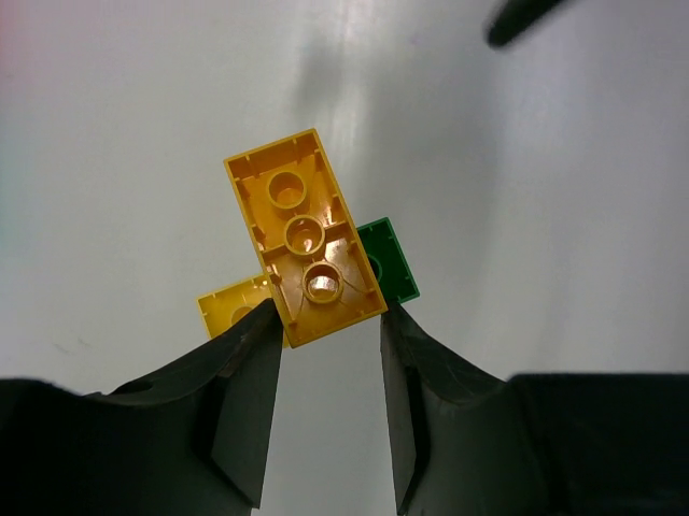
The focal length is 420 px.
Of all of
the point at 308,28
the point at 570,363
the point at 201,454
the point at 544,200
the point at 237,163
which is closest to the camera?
the point at 201,454

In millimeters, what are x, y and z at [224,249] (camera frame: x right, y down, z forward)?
(-83, -9, 283)

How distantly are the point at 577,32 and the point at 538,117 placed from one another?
0.056 m

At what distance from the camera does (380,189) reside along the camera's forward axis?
277mm

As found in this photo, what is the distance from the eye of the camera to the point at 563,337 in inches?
11.73

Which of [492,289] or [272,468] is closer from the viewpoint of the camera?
[492,289]

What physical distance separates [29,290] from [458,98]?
315mm

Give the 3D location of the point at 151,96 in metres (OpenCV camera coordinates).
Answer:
(-0.125, -0.106, 0.265)

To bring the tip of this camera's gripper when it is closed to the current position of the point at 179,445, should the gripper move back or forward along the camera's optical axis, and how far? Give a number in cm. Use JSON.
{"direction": "back", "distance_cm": 9.1}

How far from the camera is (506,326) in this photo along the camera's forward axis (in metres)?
0.296

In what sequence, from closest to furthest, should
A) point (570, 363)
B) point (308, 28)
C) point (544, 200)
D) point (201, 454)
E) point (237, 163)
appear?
point (201, 454), point (237, 163), point (308, 28), point (544, 200), point (570, 363)

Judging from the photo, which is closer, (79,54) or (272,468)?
(79,54)

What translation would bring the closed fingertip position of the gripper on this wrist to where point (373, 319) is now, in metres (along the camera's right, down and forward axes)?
(0.024, 0.023, 0.144)

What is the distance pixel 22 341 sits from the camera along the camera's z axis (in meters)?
0.292

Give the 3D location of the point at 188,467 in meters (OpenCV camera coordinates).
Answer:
(-0.024, 0.031, 0.063)

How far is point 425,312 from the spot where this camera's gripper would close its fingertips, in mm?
156

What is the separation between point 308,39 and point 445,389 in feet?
0.825

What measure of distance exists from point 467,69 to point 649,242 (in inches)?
6.79

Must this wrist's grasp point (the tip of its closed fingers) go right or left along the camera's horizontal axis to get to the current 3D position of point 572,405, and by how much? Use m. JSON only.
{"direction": "right", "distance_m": 0.023}

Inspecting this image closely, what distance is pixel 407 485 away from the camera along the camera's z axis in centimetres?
7.8

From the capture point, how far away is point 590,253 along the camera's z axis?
0.943 ft

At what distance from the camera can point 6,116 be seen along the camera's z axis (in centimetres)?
26.6

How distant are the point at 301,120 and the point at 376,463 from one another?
0.251 metres

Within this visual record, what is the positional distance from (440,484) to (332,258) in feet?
0.295

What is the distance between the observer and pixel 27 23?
0.841ft

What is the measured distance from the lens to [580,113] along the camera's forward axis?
270 millimetres

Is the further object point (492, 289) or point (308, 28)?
point (492, 289)
